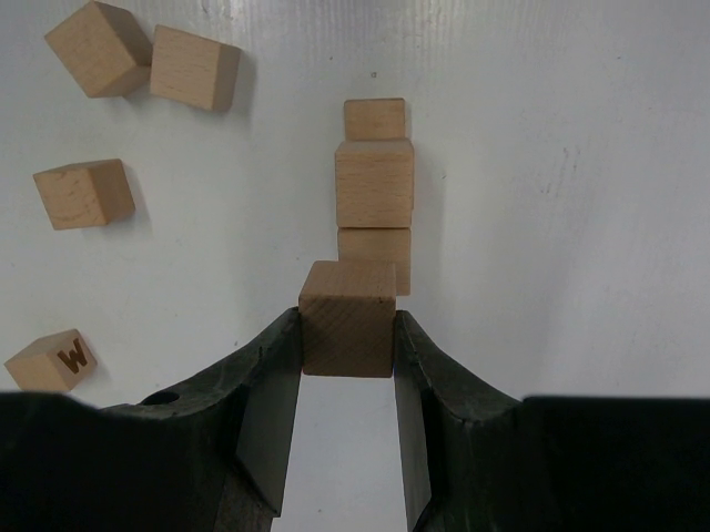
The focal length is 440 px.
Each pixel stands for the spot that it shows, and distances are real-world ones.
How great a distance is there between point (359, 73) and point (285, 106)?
42 mm

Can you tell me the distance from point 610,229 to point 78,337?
33.8cm

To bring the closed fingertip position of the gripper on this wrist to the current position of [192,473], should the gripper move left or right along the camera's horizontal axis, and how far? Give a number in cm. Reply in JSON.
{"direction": "left", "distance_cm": 1.7}

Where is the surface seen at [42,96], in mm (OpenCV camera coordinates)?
(-169, -88, 227)

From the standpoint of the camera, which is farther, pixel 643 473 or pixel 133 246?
pixel 133 246

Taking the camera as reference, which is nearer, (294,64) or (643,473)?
(643,473)

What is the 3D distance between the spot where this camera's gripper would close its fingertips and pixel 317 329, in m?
0.01

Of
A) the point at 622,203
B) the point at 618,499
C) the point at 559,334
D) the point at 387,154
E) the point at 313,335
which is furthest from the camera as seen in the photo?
the point at 559,334

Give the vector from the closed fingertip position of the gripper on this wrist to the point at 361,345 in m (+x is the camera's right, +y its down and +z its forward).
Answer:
(0.004, 0.008, -0.009)

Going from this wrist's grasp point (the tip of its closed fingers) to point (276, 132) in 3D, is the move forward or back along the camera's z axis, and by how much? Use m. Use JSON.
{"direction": "forward", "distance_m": 0.083}

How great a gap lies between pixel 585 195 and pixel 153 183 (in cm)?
24.2

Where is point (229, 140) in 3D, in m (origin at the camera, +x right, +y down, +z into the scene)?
(-0.073, -0.067, 0.234)

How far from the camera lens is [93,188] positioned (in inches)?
8.53

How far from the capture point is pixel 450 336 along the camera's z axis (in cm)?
27.9

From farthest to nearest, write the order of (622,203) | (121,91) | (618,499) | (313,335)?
(622,203), (121,91), (313,335), (618,499)

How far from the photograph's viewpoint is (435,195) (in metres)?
0.24

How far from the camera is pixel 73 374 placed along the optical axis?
0.897ft

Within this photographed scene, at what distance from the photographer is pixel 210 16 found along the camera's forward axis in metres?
0.21

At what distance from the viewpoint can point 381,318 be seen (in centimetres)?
13.6

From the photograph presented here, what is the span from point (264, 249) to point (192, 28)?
0.12 meters

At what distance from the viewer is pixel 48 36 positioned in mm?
190

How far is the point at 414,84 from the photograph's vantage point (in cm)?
22.2

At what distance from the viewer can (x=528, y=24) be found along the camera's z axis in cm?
21.0

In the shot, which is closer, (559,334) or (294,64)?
(294,64)

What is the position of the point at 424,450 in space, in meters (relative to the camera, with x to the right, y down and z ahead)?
(0.010, 0.030, 0.069)

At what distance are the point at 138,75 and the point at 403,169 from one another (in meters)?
0.14

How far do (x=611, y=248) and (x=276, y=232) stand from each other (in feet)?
0.64
